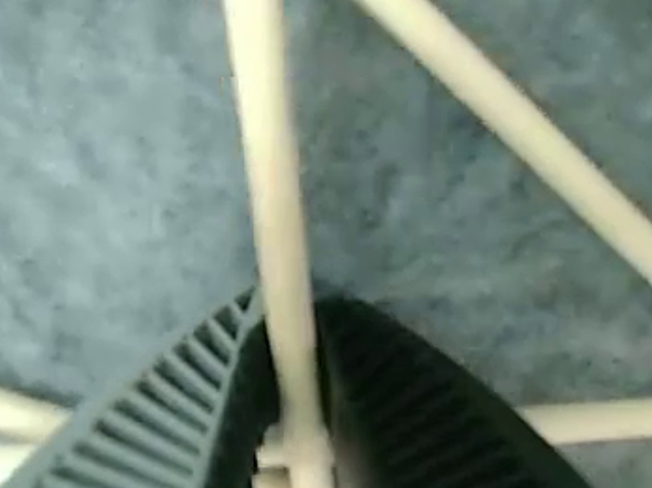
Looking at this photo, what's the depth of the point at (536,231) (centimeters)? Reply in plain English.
It's about 12.3 cm away.

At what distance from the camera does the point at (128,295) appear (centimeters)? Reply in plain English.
Somewhere near 13.0 cm.

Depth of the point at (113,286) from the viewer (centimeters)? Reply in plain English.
About 12.9 cm.

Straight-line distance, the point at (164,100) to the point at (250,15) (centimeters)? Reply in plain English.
Approximately 2.4 cm.

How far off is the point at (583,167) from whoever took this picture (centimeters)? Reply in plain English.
I'd estimate 11.5 cm.

